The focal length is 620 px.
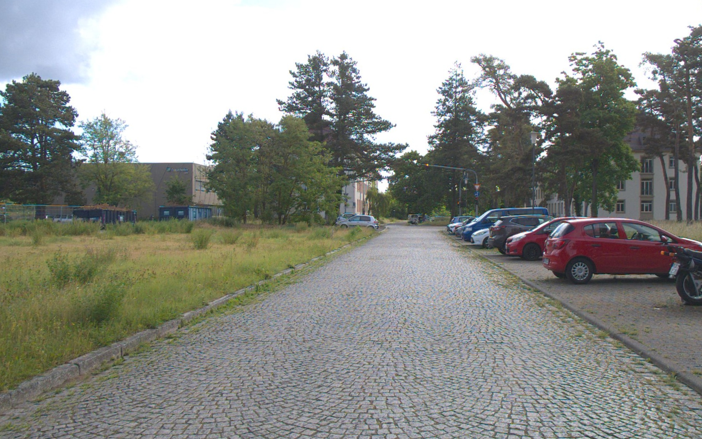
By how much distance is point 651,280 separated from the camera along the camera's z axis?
47.7 ft

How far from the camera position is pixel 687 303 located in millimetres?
10674

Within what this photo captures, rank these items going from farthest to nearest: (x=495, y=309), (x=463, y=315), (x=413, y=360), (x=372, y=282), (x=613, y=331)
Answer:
(x=372, y=282), (x=495, y=309), (x=463, y=315), (x=613, y=331), (x=413, y=360)

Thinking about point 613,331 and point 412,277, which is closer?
point 613,331

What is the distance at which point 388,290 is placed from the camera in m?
12.2

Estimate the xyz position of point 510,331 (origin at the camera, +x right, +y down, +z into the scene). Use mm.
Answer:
(2079, 1386, 8063)

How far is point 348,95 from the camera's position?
75.1 meters

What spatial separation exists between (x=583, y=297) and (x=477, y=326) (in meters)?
4.35

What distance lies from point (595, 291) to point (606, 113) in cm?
5812

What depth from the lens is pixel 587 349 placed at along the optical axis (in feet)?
23.7

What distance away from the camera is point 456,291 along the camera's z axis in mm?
11961

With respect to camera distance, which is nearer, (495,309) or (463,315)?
(463,315)

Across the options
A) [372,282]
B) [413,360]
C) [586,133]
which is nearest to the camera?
[413,360]

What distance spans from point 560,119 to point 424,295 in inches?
1984

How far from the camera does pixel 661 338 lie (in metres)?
7.84

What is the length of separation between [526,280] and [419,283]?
11.4 ft

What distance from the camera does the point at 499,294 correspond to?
1182 cm

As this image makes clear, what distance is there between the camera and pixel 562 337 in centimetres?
777

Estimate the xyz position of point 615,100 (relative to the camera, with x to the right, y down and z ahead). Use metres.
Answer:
(28.15, -12.06, 65.51)

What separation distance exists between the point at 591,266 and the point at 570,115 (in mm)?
43079

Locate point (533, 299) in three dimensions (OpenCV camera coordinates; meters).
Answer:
(3.45, 1.43, 11.67)

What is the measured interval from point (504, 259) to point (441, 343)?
15.8 meters
